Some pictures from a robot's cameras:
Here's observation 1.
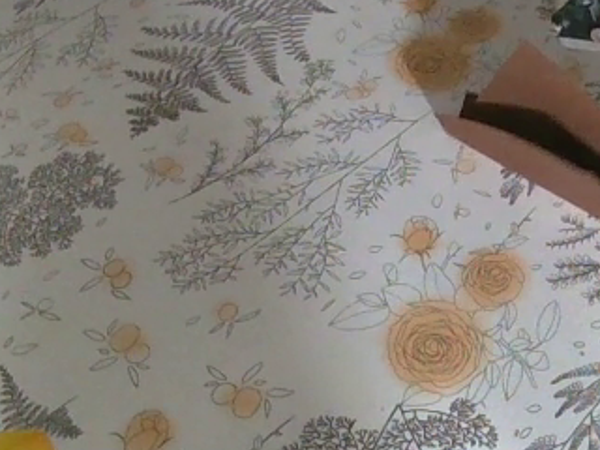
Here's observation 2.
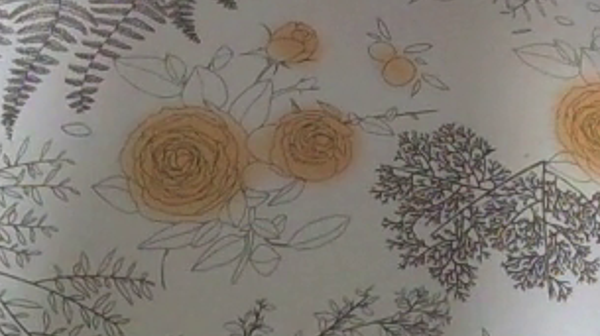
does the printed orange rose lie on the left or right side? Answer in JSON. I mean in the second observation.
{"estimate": "left"}
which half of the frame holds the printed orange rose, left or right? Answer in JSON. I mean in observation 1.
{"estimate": "right"}
